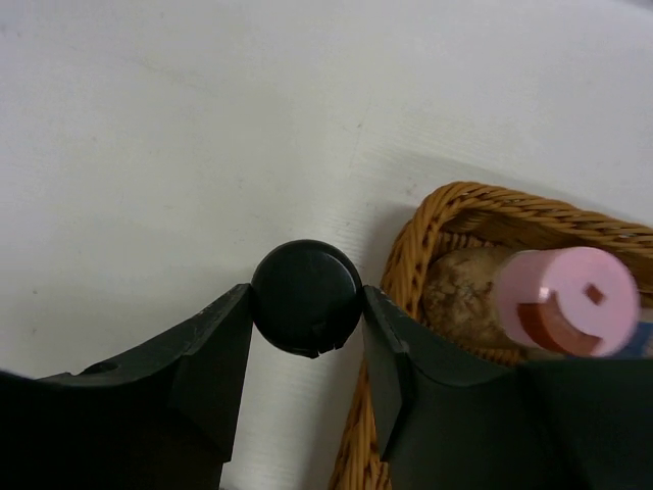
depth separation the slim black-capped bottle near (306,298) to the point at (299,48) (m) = 0.149
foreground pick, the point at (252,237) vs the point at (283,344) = point at (283,344)
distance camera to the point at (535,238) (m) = 0.253
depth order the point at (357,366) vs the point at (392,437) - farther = point at (357,366)
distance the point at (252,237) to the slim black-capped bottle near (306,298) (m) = 0.137
